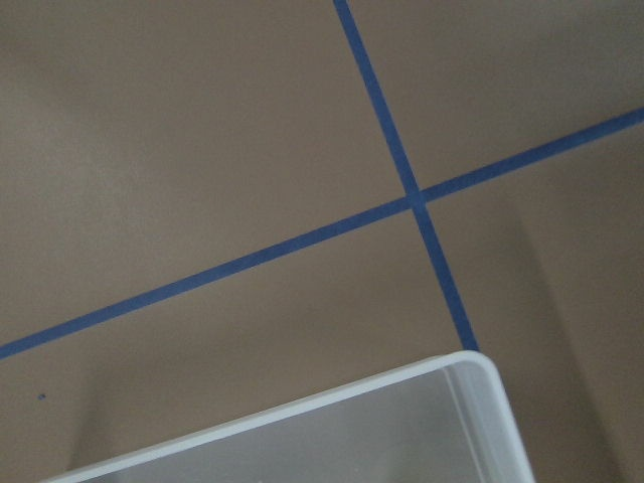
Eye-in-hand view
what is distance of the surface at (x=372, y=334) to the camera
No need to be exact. 33 cm
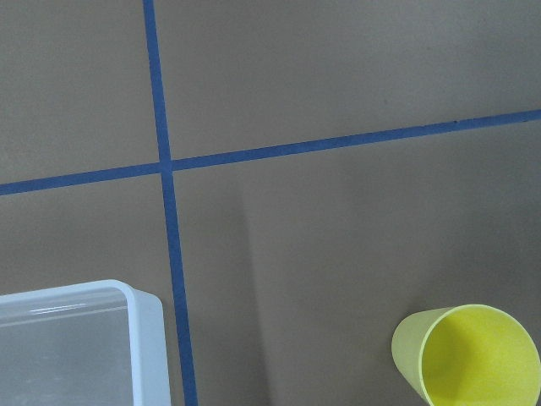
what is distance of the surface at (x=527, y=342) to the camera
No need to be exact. 25 cm
